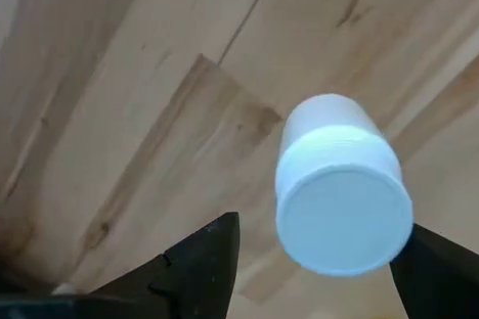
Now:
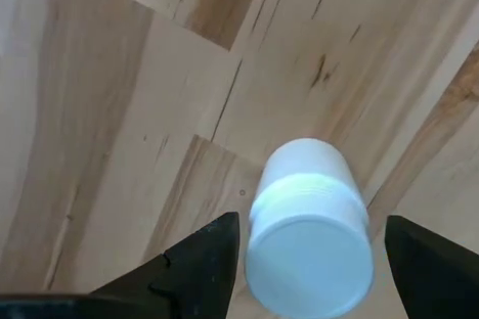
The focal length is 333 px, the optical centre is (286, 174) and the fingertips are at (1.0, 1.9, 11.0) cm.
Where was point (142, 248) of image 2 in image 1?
[122, 168]
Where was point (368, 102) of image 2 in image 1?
[393, 56]
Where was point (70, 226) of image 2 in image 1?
[42, 131]
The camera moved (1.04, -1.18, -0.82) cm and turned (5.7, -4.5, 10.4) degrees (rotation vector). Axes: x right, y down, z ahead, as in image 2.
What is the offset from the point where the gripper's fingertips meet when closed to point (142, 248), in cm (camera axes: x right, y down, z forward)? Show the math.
Match in image 1: (122, 168)
Lens distortion: small
Without the rotation = (122, 168) rotated by (-5.7, 4.5, -10.4) degrees = (157, 227)
Disparity in y = 227 - 248 = -21 px
Pixels from centre = 227 - 174 = 53 px
Depth = (focal length * move down - pixels from centre * move ahead) / disparity = (333 * (-1.18) - 53 * (-0.82)) / (-21) = (-392.94 - (-43.46)) / (-21) = -349.48 / (-21) = 16.6 cm
Right of the camera = (x - centre x) * depth / focal length = (142 - 286) * 16.6 / 333 = -7.2 cm
Down from the camera = (y - centre y) * depth / focal length = (248 - 174) * 16.6 / 333 = 3.7 cm
Offset = (right, down, depth) - fingertips = (-7.2, 3.7, 16.6) - (1.0, 1.9, 11.0) = (-8.2, 1.8, 5.6) cm
Is that point where the fingertips would close? no
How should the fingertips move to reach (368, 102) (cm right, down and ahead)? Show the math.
Match in image 1: (393, 56)
Lens distortion: small
Without the rotation = (393, 56) rotated by (-5.7, 4.5, -10.4) degrees = (398, 70)
Disparity in y = 70 - 102 = -32 px
Pixels from centre = 70 - 174 = -104 px
Depth = (focal length * move down - pixels from centre * move ahead) / disparity = (333 * (-1.18) - (-104) * (-0.82)) / (-32) = (-392.94 - 85.28) / (-32) = -478.22 / (-32) = 14.9 cm
Right of the camera = (x - centre x) * depth / focal length = (368 - 286) * 14.9 / 333 = 3.7 cm
Down from the camera = (y - centre y) * depth / focal length = (102 - 174) * 14.9 / 333 = -3.2 cm
Offset = (right, down, depth) - fingertips = (3.7, -3.2, 14.9) - (1.0, 1.9, 11.0) = (2.7, -5.1, 3.9) cm
Is that point where the fingertips would close? no
